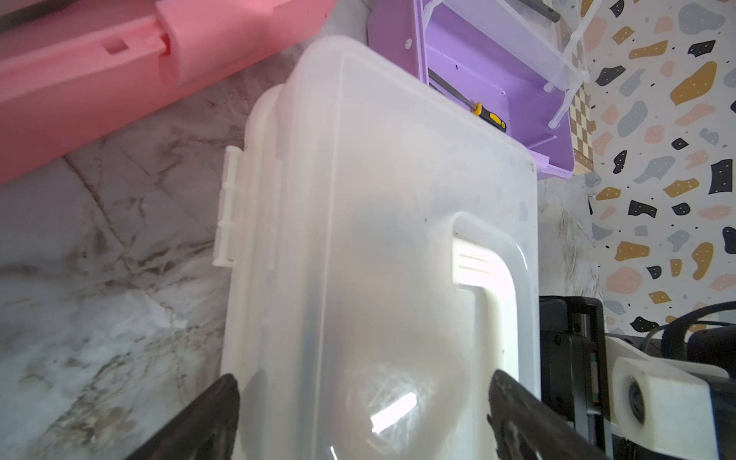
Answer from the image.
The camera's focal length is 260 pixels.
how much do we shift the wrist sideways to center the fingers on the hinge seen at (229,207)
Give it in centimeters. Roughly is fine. left 5 cm
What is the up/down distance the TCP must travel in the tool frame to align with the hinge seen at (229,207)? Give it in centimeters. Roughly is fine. up 5 cm
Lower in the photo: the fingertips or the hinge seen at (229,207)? the fingertips
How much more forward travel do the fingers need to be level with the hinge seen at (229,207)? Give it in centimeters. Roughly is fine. 4 cm
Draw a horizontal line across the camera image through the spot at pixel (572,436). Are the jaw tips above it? yes
